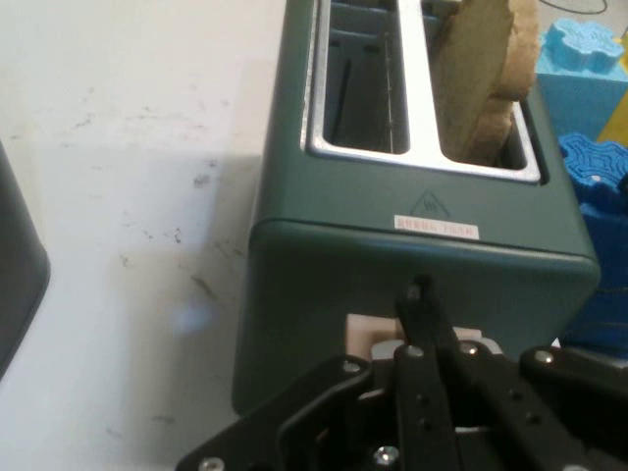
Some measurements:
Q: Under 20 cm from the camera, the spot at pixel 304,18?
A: no
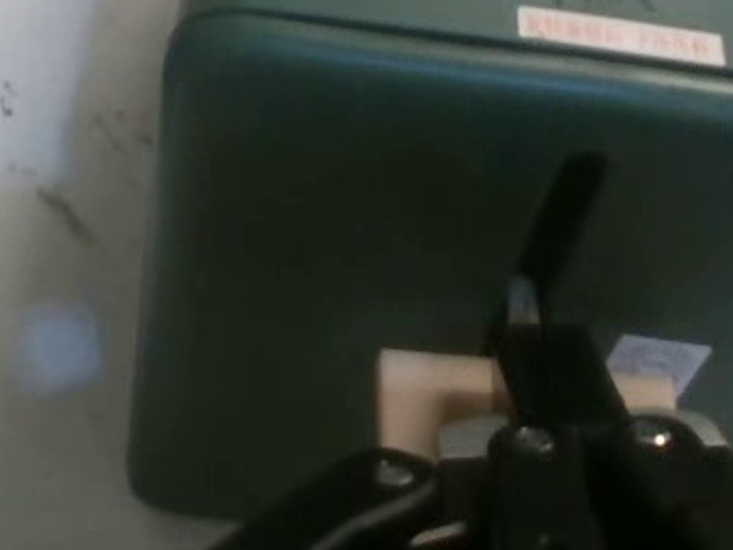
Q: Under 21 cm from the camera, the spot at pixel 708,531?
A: yes
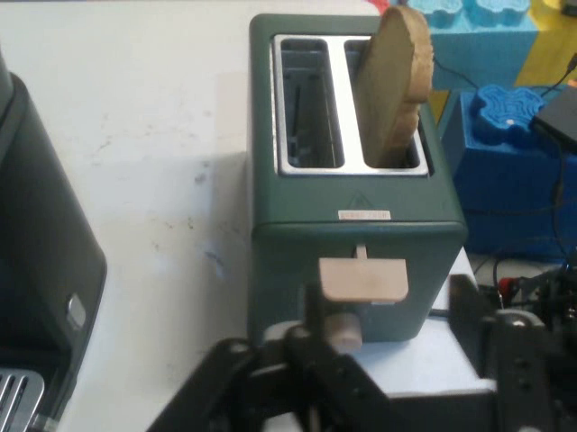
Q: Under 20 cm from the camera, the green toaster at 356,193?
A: no
